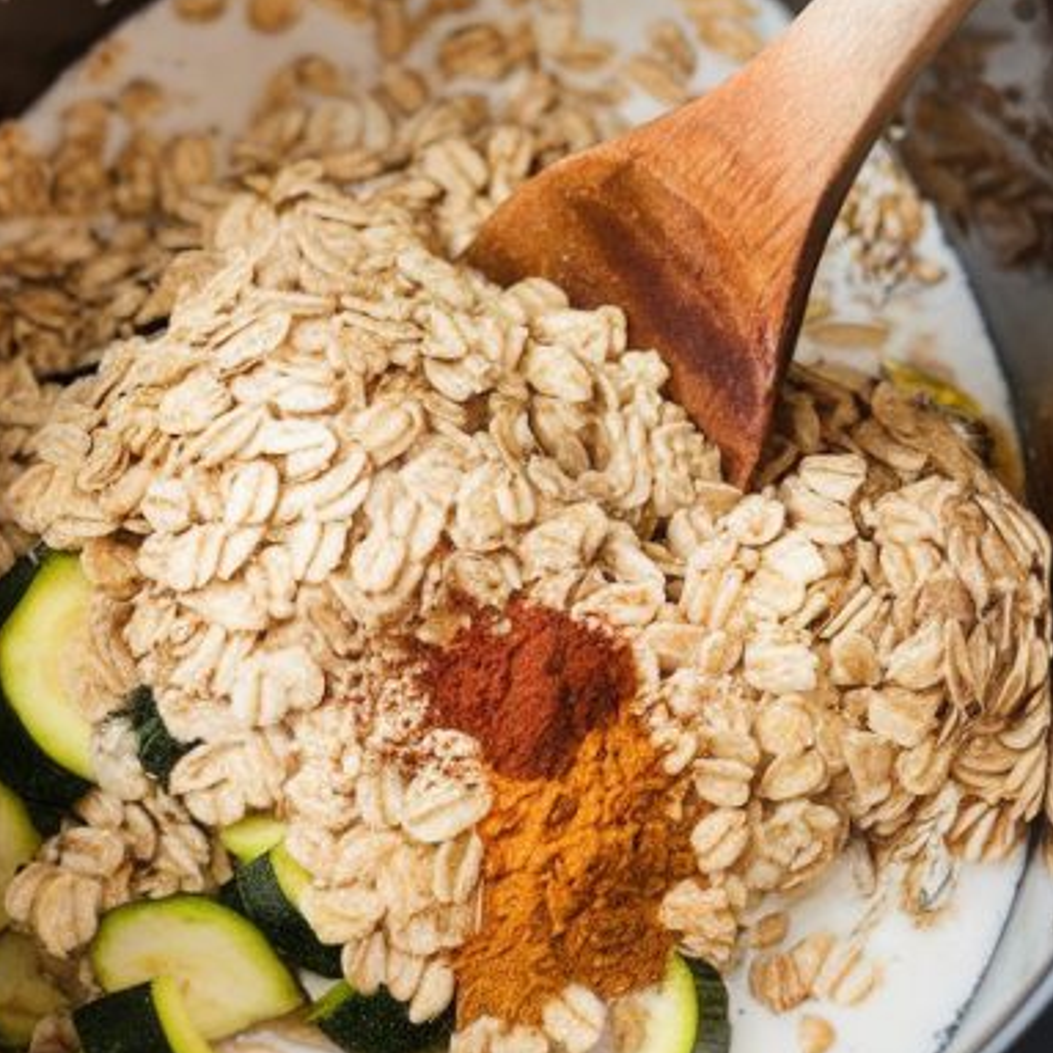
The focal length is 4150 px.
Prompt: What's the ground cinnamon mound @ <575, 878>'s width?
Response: ~34 millimetres

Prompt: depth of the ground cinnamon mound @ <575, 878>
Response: ~649 millimetres

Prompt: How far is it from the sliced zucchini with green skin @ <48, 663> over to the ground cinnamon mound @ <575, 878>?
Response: ~92 millimetres

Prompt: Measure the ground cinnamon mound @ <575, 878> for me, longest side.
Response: ~50 millimetres

